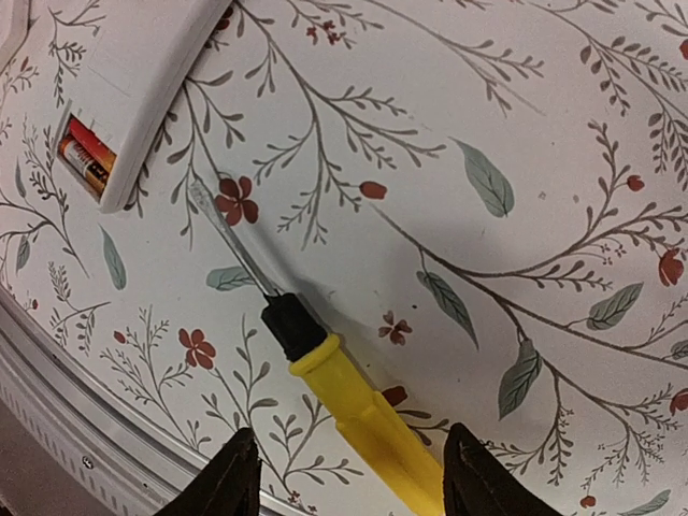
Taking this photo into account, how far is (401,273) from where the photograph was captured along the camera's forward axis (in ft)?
0.373

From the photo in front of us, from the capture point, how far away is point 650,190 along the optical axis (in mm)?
89

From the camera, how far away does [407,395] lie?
0.119 metres

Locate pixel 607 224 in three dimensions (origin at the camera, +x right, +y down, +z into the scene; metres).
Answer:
(0.082, -0.010, 0.095)

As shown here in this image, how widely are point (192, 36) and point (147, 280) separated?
0.099 metres

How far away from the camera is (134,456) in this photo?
0.541 ft

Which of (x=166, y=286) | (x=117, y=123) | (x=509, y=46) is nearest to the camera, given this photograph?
(x=509, y=46)

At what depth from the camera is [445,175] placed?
0.106m

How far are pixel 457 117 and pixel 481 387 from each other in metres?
0.087

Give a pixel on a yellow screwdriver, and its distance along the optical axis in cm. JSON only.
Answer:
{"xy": [360, 414], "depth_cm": 10.8}

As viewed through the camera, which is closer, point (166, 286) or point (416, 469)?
point (416, 469)

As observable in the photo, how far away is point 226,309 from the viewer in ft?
0.431

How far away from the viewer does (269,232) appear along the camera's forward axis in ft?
0.401

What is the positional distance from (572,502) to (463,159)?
5.71 inches

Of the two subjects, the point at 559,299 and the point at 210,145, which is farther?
the point at 210,145

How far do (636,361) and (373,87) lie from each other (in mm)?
130

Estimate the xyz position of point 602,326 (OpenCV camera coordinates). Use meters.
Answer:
(0.085, 0.023, 0.099)

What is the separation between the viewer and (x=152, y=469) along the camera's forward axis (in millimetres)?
163
